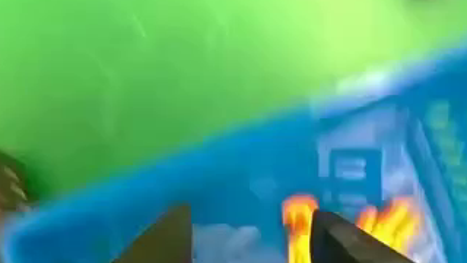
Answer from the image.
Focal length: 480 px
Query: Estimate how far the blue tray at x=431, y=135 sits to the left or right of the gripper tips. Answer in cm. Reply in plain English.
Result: Close to 6.7 cm right.
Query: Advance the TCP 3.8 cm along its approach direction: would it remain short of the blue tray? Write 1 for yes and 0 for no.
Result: 1
